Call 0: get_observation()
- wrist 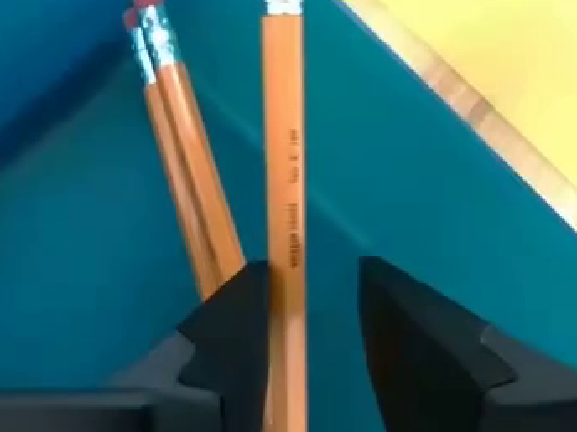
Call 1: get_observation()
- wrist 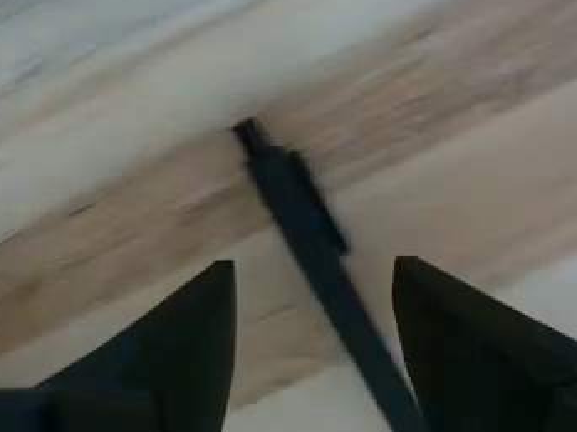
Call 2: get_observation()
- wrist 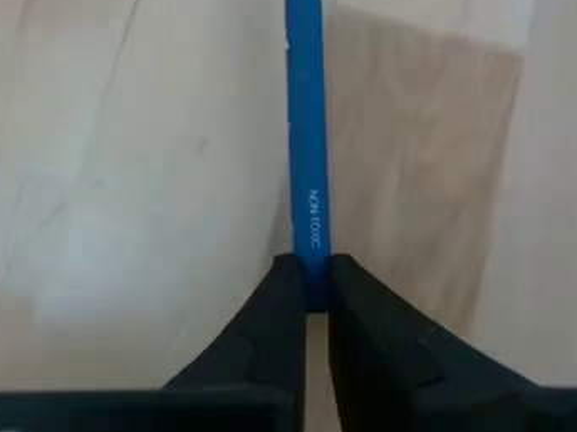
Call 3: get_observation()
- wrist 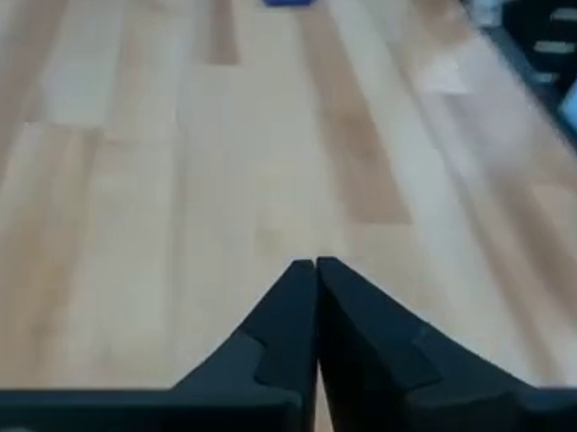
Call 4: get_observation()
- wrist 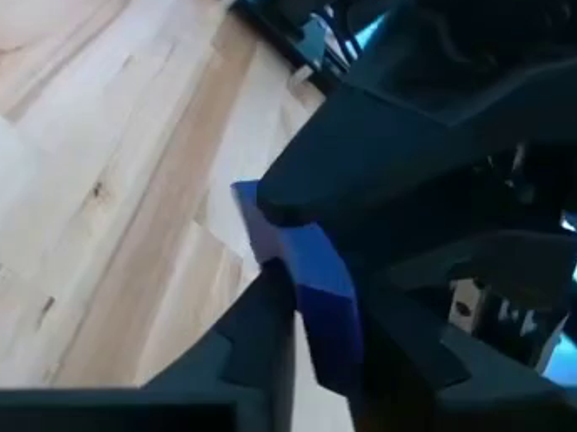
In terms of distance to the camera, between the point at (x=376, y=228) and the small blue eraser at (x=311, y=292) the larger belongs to the point at (x=376, y=228).
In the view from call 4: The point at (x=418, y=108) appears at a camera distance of 4 in.
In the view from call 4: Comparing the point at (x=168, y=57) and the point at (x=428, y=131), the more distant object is the point at (x=168, y=57).
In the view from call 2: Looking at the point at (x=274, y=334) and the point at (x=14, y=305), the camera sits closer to the point at (x=274, y=334).
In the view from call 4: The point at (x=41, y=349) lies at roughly 9 in from the camera.
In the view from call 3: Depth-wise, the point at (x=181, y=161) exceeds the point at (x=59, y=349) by 4 in.
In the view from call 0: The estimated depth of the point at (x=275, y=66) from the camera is 4 in.
